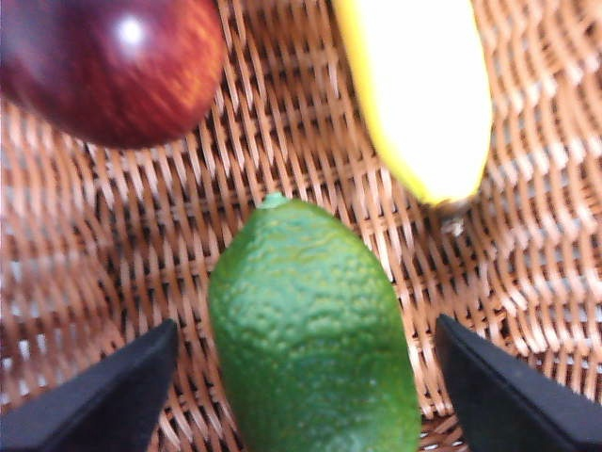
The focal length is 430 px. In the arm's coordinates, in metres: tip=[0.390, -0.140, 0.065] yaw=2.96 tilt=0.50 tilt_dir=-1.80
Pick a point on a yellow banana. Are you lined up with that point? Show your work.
Yellow banana: pixel (415, 52)
Where the gripper would land: (311, 329)
Gap right in the image ≈ 0.030 m
Gap up in the image ≈ 0.080 m
Image right, in the arm's axes = (cos(yaw), sin(yaw)) = (cos(2.96), sin(2.96)) = (-0.984, 0.181)
Image up, in the arm's axes = (-sin(yaw), cos(yaw)) = (-0.181, -0.984)
Move = gap right × image right + gap up × image up = 0.030 × (-0.984, 0.181) + 0.080 × (-0.181, -0.984) = (-0.044, -0.073) m
New position = tip + move = (0.390, -0.140) + (-0.044, -0.073) = (0.346, -0.213) m
Distance to move = √((-0.044)² + (-0.073)²) = 0.085 m
Lined up (within 0.02 m)? 0.085 ≥ 0.02, so no
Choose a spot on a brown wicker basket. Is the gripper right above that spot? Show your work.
Brown wicker basket: pixel (116, 235)
Where the gripper would land: (311, 329)
Gap right in the image ≈ -0.069 m
Gap up in the image ≈ 0.031 m
Image right, in the arm's axes = (cos(yaw), sin(yaw)) = (cos(2.96), sin(2.96)) = (-0.984, 0.181)
Image up, in the arm's axes = (-sin(yaw), cos(yaw)) = (-0.181, -0.984)
Move = gap right × image right + gap up × image up = -0.069 × (-0.984, 0.181) + 0.031 × (-0.181, -0.984) = (0.062, -0.043) m
New position = tip + move = (0.390, -0.140) + (0.062, -0.043) = (0.452, -0.183) m
Distance to move = √(0.062² + (-0.043)²) = 0.075 m
Lined up (within 0.02 m)? 0.075 ≥ 0.02, so no
